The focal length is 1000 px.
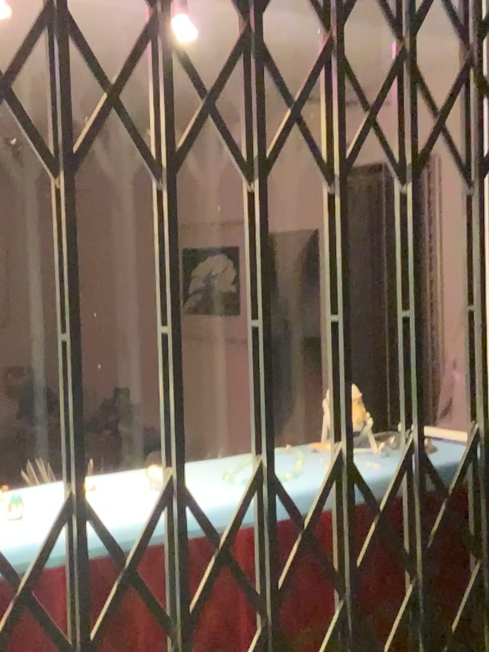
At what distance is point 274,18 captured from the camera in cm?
255

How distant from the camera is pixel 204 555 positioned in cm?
145

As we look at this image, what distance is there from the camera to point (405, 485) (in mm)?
1726

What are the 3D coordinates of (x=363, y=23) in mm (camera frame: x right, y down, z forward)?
(304, -777, 2556)

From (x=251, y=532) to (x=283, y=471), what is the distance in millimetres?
202

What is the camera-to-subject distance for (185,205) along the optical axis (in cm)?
418

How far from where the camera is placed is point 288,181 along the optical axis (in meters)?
3.79

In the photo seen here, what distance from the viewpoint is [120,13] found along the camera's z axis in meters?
2.32

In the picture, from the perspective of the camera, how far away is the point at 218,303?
4.23 m

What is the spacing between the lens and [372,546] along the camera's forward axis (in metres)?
1.67

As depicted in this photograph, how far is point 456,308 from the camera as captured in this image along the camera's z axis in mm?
2989

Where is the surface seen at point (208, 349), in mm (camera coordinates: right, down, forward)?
(-150, 102, 4212)

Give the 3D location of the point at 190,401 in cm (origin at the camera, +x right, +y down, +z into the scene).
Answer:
(-23, 32, 419)
